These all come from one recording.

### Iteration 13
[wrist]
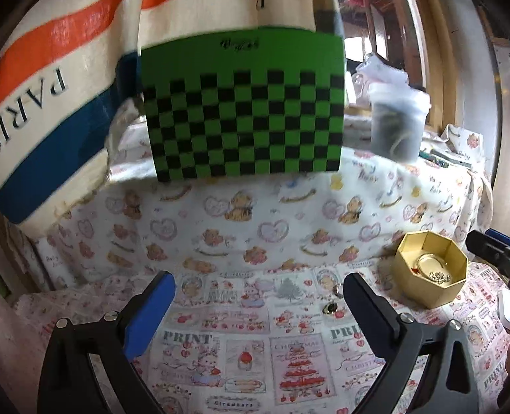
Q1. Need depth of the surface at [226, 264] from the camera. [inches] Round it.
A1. 10 in.


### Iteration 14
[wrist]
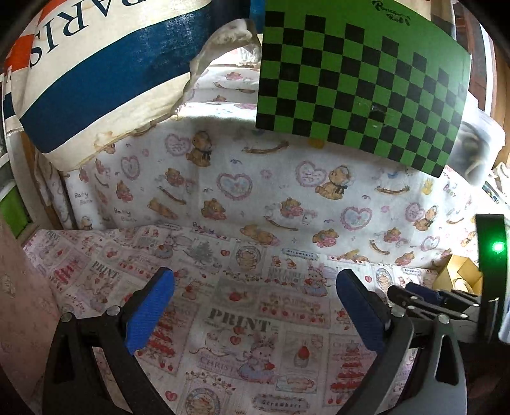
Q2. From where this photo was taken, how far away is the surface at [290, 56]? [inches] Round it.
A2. 4 in.

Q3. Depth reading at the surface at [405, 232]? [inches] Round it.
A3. 7 in.

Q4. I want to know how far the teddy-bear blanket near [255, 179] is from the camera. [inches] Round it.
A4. 7 in.

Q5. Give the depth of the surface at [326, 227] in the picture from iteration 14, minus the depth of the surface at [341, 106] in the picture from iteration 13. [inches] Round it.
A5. 2 in.

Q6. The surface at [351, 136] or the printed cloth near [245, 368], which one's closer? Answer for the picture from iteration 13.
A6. The printed cloth near [245, 368].

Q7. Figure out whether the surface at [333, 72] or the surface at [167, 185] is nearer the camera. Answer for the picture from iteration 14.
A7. The surface at [333, 72].

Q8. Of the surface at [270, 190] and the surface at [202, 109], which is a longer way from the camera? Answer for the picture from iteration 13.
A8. The surface at [270, 190].

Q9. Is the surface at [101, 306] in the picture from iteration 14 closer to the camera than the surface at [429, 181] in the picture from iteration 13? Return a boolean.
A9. True

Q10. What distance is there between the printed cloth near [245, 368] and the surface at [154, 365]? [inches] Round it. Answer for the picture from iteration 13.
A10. 4 in.

